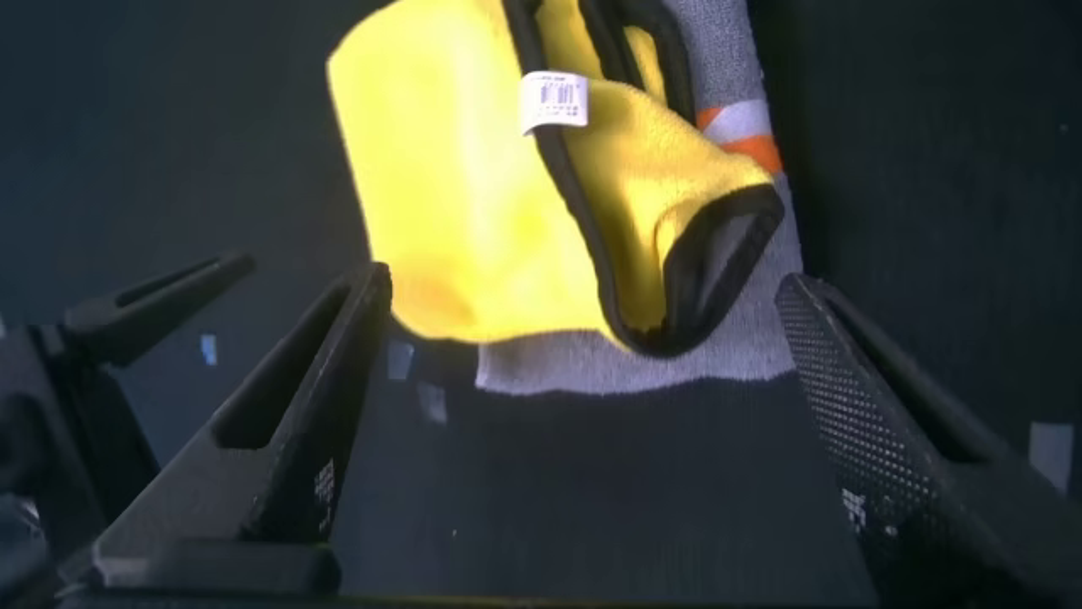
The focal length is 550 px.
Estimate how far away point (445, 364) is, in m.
0.357
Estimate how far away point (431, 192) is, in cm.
23.1
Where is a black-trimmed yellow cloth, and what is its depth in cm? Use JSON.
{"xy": [595, 227], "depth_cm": 18.1}
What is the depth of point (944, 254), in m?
0.232
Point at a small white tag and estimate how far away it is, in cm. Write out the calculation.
Position in the image: (553, 92)
Edges: (521, 103), (587, 103)
Apparent span = 587 - 521 = 66 px
True span ≈ 2.1 cm
Distance from the camera = focal length × true span / apparent span = 550 × 2.1 / 66 = 17.5 cm
